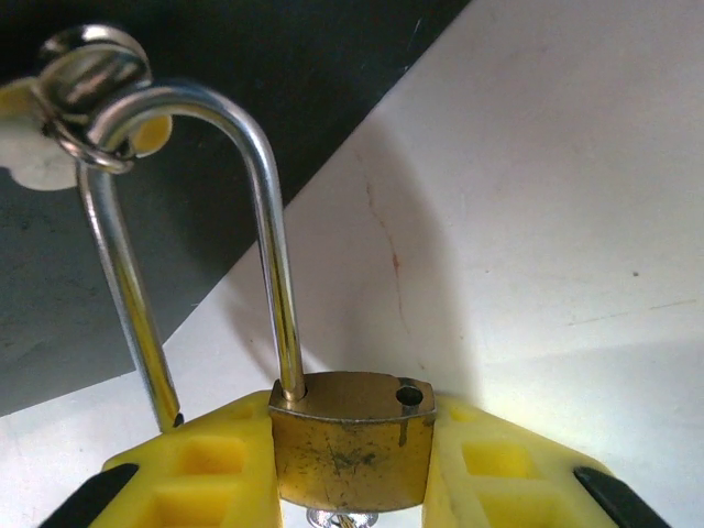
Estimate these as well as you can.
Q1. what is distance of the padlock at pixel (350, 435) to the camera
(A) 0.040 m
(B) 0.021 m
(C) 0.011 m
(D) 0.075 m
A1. (D)

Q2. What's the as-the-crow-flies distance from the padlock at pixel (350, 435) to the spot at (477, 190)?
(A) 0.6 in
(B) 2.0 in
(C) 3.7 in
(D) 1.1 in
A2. (B)

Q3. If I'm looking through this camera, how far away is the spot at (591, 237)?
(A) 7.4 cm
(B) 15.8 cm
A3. (A)

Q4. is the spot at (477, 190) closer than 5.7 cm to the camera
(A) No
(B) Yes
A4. (A)

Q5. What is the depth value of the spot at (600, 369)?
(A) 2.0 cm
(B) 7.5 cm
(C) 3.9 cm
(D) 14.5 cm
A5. (B)

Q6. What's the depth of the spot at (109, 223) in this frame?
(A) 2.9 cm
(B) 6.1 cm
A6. (B)

